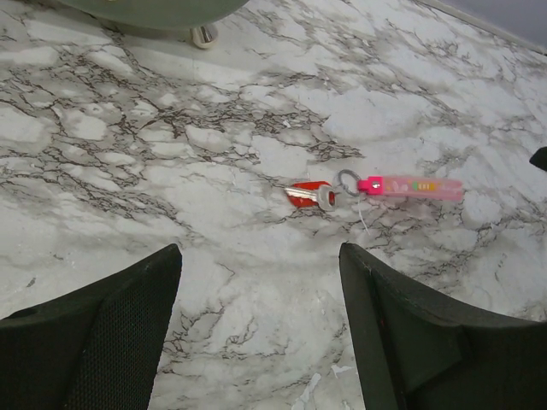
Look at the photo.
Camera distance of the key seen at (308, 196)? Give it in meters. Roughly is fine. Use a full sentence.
From the lens, the key seen at (308, 196) is about 0.31 meters away.
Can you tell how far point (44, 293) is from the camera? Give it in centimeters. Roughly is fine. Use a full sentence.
From the lens, point (44, 293) is about 20 centimeters away.
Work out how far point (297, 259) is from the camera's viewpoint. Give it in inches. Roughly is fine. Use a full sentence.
Point (297, 259) appears at a camera distance of 11 inches.
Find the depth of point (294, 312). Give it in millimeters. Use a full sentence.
Point (294, 312) lies at roughly 261 millimeters from the camera.
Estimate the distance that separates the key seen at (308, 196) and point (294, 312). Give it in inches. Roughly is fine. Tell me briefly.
Straight-line distance, the key seen at (308, 196) to point (294, 312): 4 inches.
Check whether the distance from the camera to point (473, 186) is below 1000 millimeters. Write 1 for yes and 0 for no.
1
